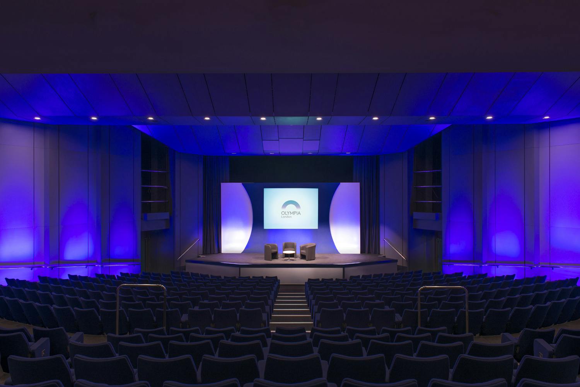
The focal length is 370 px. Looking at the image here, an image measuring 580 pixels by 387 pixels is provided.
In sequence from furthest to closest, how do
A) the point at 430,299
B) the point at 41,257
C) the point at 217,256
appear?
the point at 217,256 > the point at 41,257 > the point at 430,299

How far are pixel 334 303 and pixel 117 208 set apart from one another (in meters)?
11.1

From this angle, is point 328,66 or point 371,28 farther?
point 328,66

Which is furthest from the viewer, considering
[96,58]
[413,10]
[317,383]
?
[96,58]

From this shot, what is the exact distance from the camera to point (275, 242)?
19.1 m

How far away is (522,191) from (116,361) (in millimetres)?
14739

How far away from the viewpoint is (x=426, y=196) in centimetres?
1686

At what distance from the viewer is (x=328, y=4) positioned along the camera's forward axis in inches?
126

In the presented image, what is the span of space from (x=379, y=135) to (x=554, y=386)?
1410 cm

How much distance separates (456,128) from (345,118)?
19.2ft

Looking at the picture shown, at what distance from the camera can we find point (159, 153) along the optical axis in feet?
56.1

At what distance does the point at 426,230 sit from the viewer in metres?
17.6

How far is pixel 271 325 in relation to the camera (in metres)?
7.93

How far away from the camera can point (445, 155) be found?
15086 mm

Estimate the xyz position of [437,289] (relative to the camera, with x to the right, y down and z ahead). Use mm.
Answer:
(3576, 2326, 8906)

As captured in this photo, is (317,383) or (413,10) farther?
(413,10)

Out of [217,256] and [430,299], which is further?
[217,256]

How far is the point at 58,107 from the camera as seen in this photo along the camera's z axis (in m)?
11.2

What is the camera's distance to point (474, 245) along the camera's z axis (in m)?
14.5

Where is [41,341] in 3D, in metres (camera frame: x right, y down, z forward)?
(-2.97, 1.77, 4.38)

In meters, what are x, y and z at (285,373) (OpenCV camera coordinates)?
(-0.04, 1.57, 3.21)

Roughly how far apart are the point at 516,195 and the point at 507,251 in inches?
84.4

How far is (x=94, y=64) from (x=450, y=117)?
10404 millimetres
